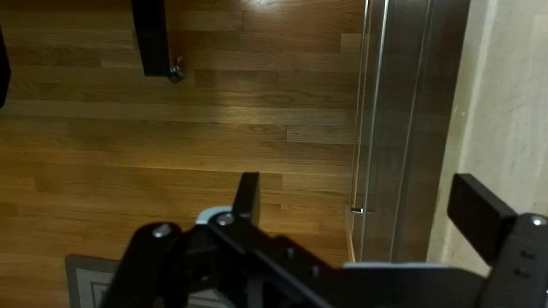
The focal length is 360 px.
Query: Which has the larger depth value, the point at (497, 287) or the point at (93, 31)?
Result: point at (93, 31)
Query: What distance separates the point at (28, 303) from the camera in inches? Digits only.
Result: 59.9
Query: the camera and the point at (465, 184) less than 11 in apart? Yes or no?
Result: Yes
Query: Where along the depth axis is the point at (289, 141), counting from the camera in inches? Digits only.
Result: 45.6
